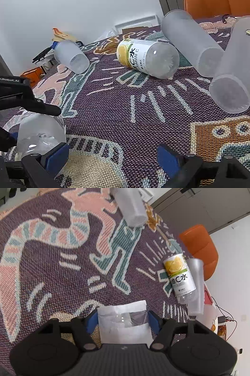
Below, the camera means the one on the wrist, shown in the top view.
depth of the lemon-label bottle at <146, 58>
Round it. I'd estimate 0.27 metres.
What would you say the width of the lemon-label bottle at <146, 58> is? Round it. That'd be about 0.06 metres.
